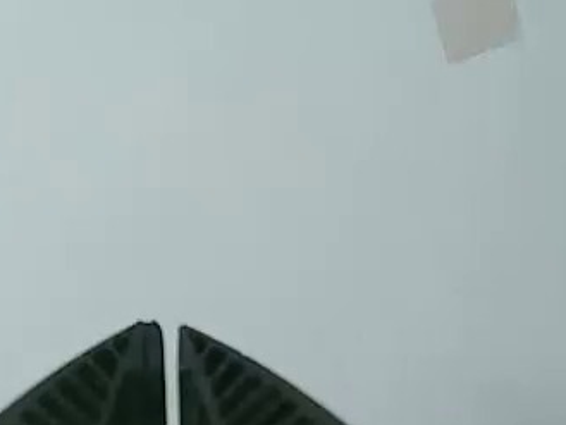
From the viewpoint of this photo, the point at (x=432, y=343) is 61 cm away.
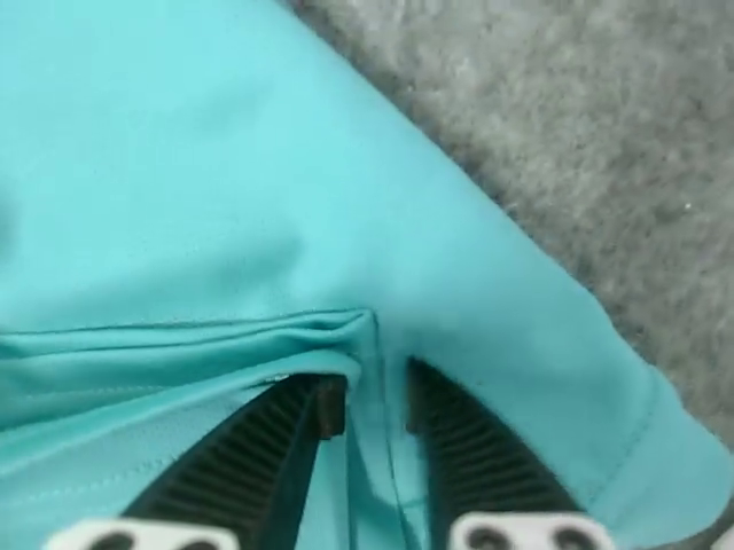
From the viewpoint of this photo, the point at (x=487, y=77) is 11 cm away.
